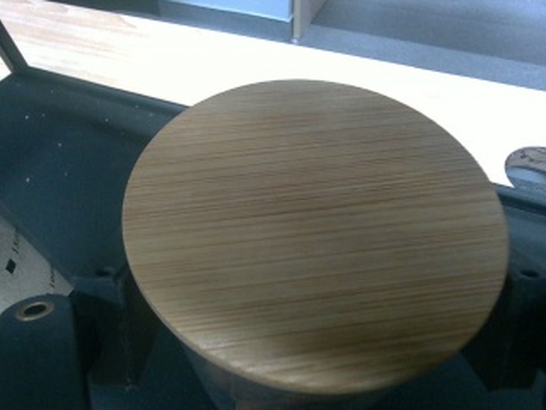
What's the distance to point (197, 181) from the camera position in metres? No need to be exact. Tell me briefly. Roughly 0.07 m from the viewpoint.
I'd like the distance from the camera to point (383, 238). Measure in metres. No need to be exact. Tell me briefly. Maybe 0.07 m.
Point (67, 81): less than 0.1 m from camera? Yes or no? no
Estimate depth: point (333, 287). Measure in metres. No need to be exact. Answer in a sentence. It's roughly 0.06 m from the lens.
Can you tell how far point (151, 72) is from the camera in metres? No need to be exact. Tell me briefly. About 0.28 m from the camera.
